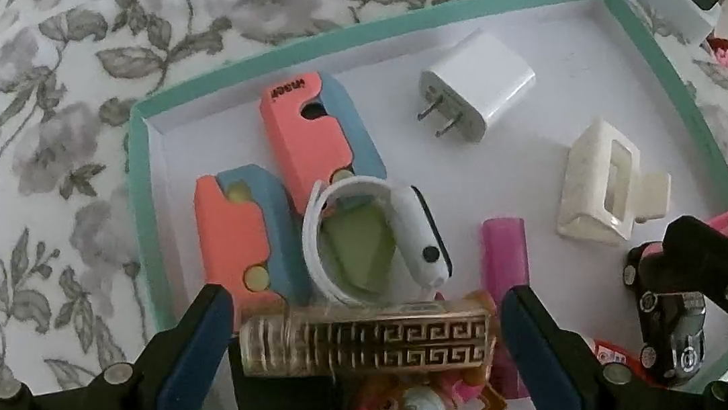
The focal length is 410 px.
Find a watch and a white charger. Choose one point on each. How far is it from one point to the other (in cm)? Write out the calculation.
Watch: at (419, 237), depth ≈ 14.1 cm
White charger: at (477, 93), depth ≈ 17.9 cm
Offset in the image plane ≈ 6.7 cm
Depth offset = 17.9 − 14.1 = 3.8 cm
Distance = √(offset in the image plane² + depth offset²) = √(6.7² + 3.8²) = 7.7 cm
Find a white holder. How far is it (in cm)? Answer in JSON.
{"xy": [602, 191], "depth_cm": 15.8}
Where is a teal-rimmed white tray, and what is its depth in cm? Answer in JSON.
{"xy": [367, 33], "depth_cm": 19.6}
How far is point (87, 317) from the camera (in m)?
0.169
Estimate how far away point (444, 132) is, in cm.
19.3
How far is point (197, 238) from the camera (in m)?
0.182
